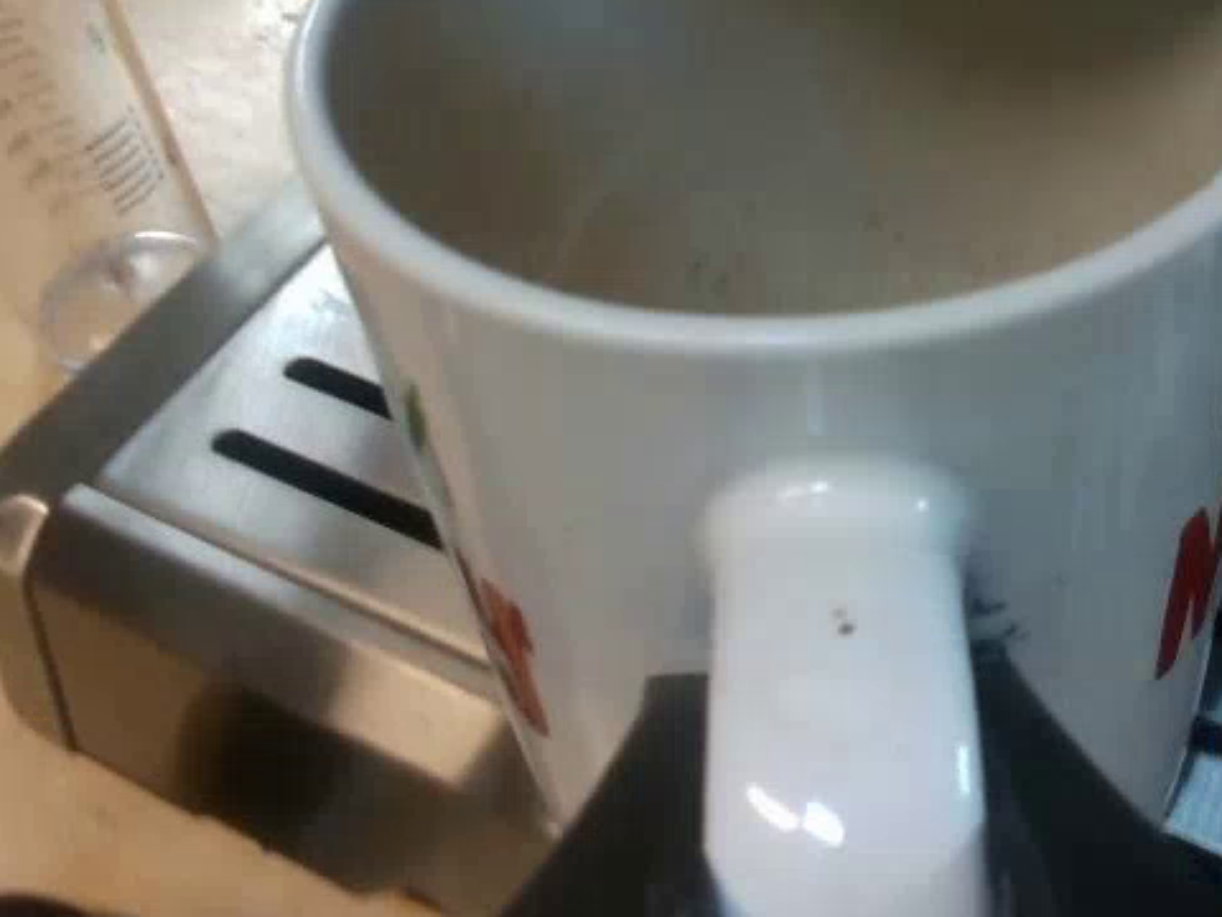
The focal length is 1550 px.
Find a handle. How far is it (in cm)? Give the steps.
Location: (838, 701)
Edge pixels: (706, 732), (978, 732)
Span in the image = 978 - 706 = 272 px
True span: about 1.6 cm
Distance from the camera = focal length * true span / span in the image = 1550 * 1.6 / 272 = 9.1 cm
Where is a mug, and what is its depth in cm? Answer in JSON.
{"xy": [808, 166], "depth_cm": 17.2}
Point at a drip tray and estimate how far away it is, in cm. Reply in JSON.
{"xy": [273, 421], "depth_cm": 22.7}
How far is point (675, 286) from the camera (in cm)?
17.2
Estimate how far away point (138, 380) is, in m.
0.238
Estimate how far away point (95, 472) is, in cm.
22.3
